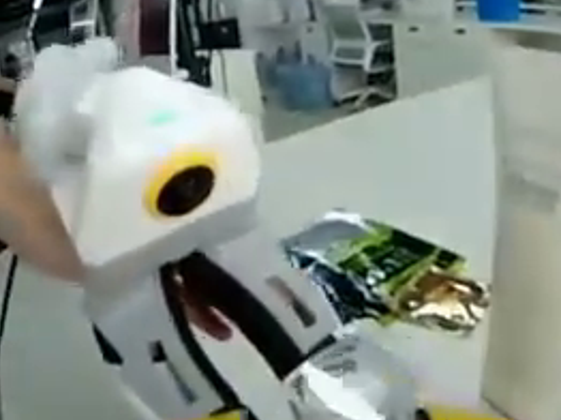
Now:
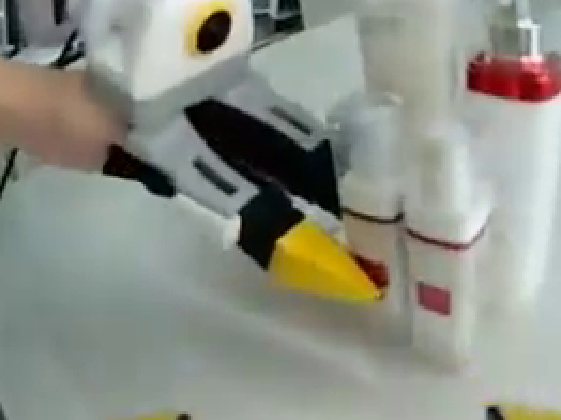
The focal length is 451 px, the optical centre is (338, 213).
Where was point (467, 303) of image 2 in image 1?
out of view
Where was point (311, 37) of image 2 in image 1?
[401, 111]
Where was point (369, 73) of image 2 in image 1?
[503, 250]
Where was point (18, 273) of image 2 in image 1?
[56, 337]
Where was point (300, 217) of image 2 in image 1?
moved
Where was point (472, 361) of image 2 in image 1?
out of view
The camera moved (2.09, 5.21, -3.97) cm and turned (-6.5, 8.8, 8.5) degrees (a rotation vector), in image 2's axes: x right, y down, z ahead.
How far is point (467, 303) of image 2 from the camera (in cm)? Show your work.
Same point in image 1: out of view, so can't triangulate
Estimated depth ≈ 16.8 cm
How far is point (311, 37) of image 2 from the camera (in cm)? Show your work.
Same point in image 1: (401, 111)
Lens distortion: too large to triangulate
Estimated depth ≈ 78.8 cm
